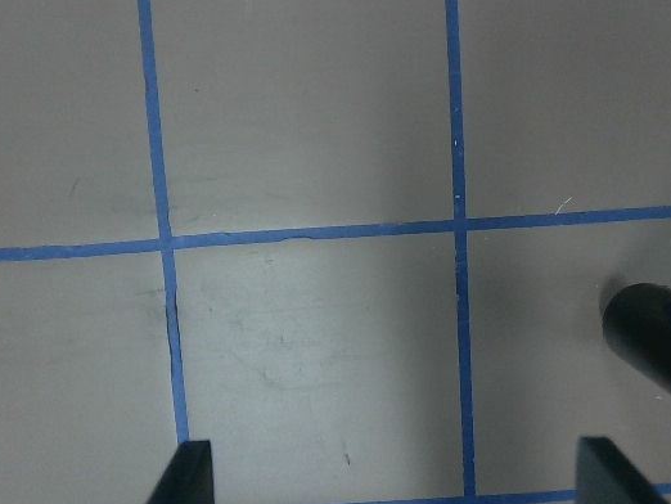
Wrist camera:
camera-to-spot at pixel <61, 414> distance - 51.0 cm
the spot at pixel <554, 423> range from camera - 50.4 cm
more distant of the spot at pixel <415, 400> / the spot at pixel <666, 374> - the spot at pixel <415, 400>
d(the spot at pixel <552, 156>, the spot at pixel <666, 374>) - 18.8 cm
the spot at pixel <172, 190>–the spot at pixel <554, 423> distance - 37.3 cm
depth at the spot at pixel <552, 156> - 47.4 cm
straight-line distance the spot at pixel <201, 172> to the spot at pixel <61, 414> - 23.8 cm
the spot at pixel <201, 172> depth value - 48.1 cm
